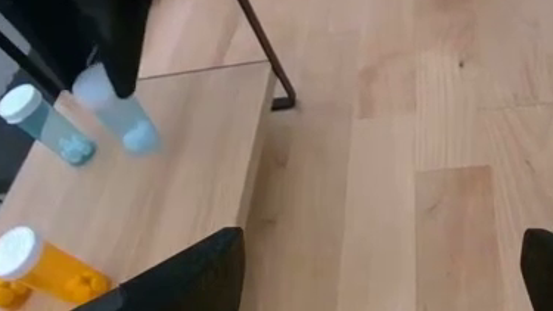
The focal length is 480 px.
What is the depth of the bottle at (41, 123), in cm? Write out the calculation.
True size ≈ 6.5 cm
Endpoints: (8, 93), (84, 163)
Size in pixels = √((84 - 8)² + (163 - 93)²) = 103 px
Distance = focal length · true size / size in pixels = 480 · 6.5 / 103 = 30.3 cm
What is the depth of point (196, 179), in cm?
30.4
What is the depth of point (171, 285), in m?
0.076
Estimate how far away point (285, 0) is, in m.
0.459
